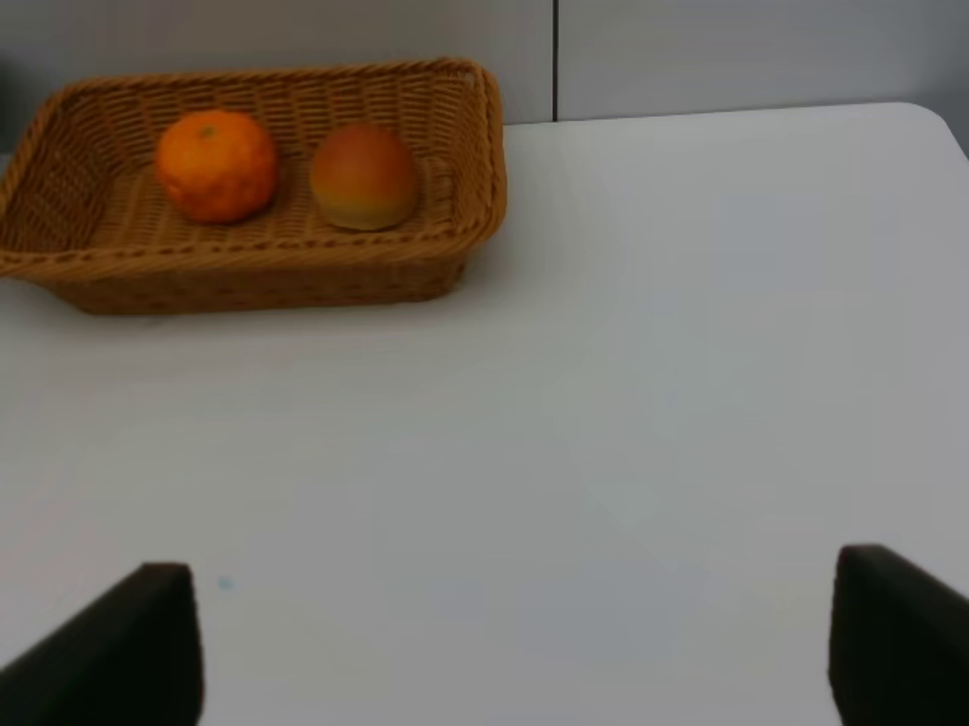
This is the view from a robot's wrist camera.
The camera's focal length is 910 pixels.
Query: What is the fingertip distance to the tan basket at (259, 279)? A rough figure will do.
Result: around 43 cm
